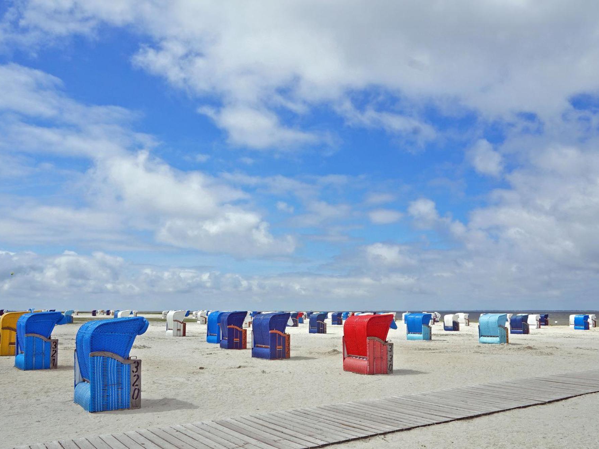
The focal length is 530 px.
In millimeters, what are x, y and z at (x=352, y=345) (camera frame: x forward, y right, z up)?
(16768, 1692, -3848)

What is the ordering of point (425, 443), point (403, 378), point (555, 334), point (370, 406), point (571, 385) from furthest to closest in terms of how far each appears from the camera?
point (555, 334) > point (403, 378) > point (571, 385) > point (370, 406) > point (425, 443)

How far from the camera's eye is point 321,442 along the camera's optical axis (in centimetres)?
780

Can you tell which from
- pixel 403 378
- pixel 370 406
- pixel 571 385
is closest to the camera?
pixel 370 406

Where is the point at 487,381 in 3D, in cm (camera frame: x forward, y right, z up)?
(1436, 513, -429)

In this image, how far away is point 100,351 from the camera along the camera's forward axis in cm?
1077

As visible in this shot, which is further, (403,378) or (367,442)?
(403,378)

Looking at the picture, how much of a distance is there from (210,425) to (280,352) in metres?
12.8

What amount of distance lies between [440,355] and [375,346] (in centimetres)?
810

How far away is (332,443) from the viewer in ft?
25.5

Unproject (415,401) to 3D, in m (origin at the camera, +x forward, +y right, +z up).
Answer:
(11.11, 2.45, -3.73)

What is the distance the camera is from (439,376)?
15655 mm

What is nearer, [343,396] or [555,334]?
[343,396]

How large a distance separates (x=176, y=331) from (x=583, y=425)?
32891mm

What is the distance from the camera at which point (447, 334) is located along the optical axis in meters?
42.2

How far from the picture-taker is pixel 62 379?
51.0 ft

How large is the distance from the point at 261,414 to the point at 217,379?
6.22 meters

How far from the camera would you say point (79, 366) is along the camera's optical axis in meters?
11.3

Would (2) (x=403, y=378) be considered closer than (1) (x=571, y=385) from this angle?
No

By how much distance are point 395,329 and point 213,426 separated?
42.3 metres

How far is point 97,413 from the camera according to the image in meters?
10.4

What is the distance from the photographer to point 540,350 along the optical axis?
25007 mm

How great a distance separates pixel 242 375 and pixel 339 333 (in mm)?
28611
